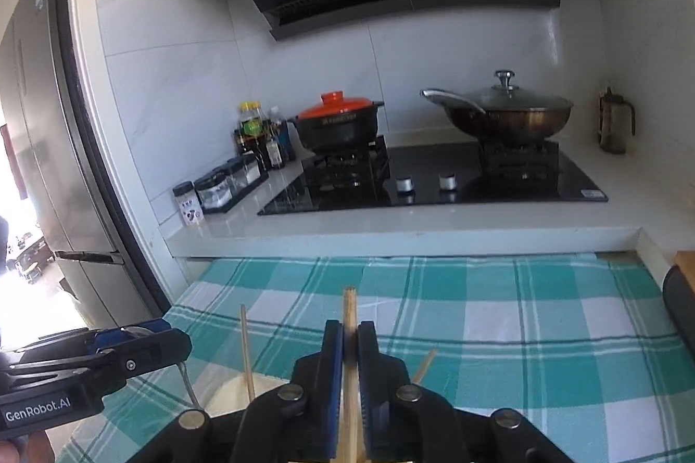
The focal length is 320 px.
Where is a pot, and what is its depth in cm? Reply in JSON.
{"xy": [340, 125], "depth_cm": 70.4}
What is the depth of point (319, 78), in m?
0.969
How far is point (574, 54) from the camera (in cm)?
67.0
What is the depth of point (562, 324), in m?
0.344
